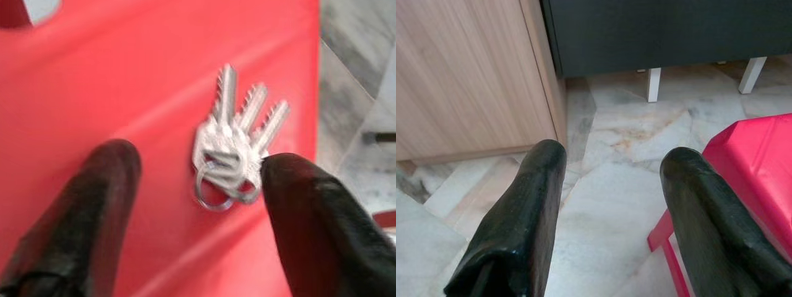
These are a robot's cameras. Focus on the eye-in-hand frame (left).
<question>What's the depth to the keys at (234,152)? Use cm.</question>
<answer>12.3 centimeters</answer>
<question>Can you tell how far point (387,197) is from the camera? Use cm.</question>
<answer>68.0 centimeters</answer>
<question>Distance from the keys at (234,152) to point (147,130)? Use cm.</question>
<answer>3.4 centimeters</answer>
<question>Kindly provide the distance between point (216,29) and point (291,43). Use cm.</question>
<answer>3.5 centimeters</answer>
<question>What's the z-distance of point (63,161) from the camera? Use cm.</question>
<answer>9.8 centimeters</answer>
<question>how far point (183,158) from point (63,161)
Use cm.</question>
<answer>4.2 centimeters</answer>
